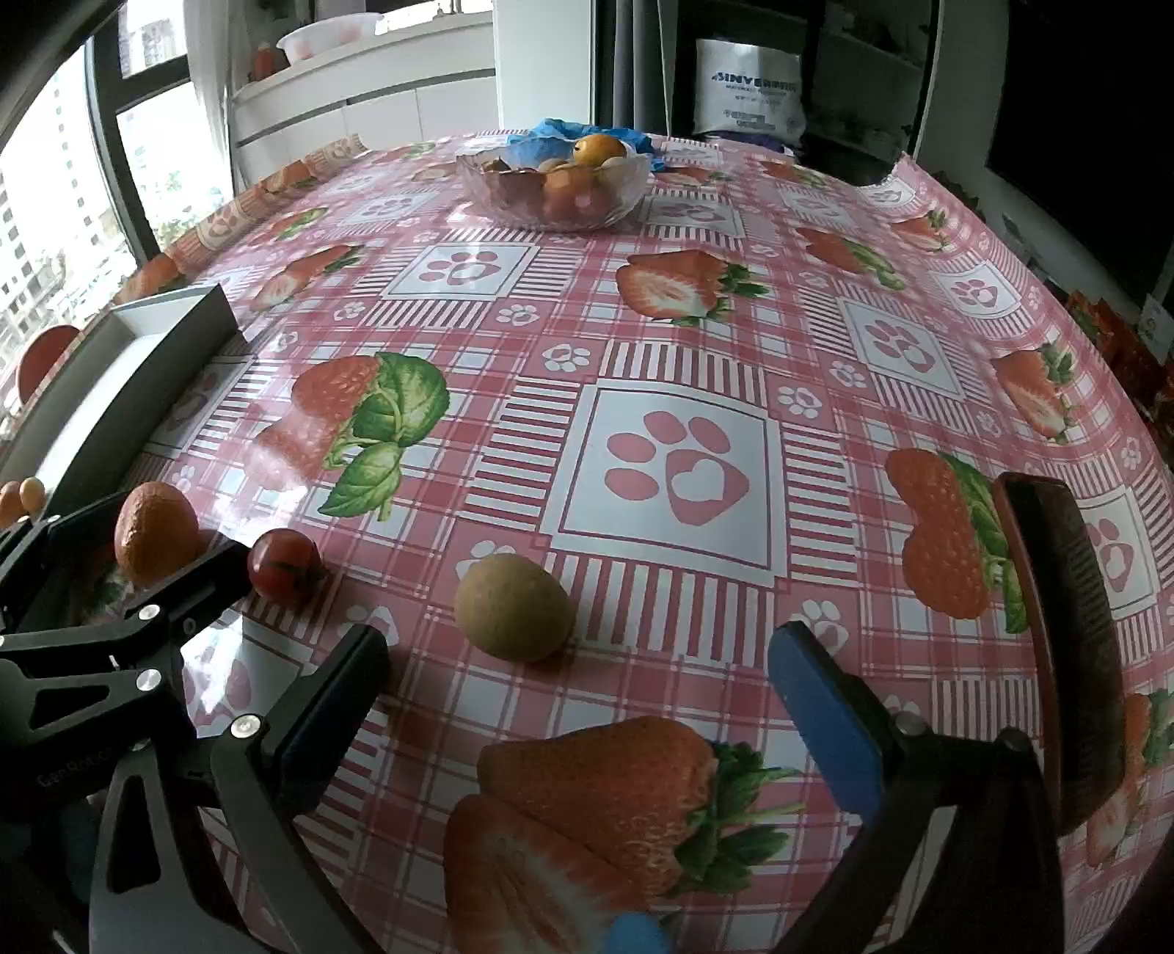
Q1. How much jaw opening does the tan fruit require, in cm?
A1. About 3.0 cm.

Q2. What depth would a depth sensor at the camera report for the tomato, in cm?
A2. About 10.8 cm.

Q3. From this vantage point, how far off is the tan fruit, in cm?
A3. About 9.8 cm.

